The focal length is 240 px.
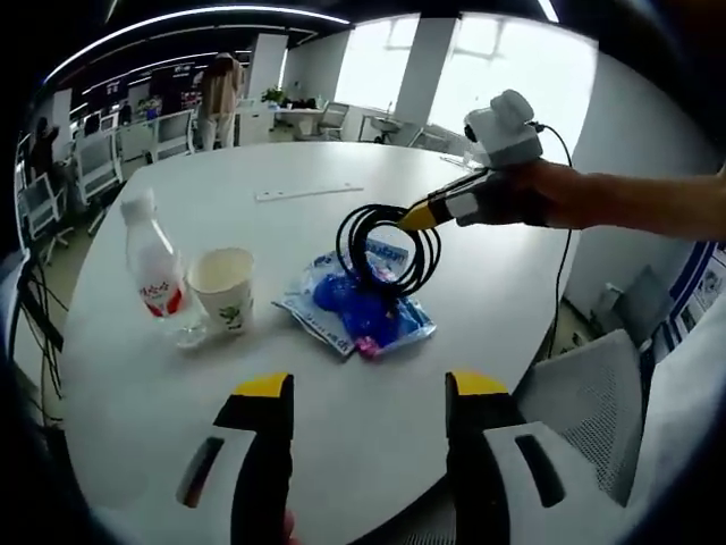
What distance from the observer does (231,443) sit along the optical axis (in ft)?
0.172

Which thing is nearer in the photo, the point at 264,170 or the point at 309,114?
the point at 264,170

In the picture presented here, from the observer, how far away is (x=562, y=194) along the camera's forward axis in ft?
0.548

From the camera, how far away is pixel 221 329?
0.225 m

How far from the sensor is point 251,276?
216 mm

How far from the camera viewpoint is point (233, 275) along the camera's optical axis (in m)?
0.229

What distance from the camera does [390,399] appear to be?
0.224 m

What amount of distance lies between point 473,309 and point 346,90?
179.84 inches

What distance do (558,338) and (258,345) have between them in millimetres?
2094

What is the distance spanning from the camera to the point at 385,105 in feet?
9.794

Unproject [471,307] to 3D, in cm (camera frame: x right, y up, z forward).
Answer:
(16.2, -5.8, 35.8)

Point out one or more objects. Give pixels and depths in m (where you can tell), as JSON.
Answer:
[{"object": "paper cup", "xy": [222, 290]}, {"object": "grey chair", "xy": [590, 391]}, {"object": "water bottle", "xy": [153, 273]}, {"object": "blue wipes packet", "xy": [359, 312], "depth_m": 0.281}, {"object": "round white table", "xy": [342, 454], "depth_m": 0.169}, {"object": "white power strip", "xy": [309, 192], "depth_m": 0.551}]

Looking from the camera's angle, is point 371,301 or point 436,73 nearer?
point 371,301

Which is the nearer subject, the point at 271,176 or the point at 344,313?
the point at 344,313

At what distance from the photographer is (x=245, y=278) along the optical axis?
20.6 cm

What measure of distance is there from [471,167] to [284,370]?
5.558 ft

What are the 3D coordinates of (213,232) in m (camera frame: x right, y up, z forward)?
(-0.285, 0.070, 0.366)

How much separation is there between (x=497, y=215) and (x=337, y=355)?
0.228m
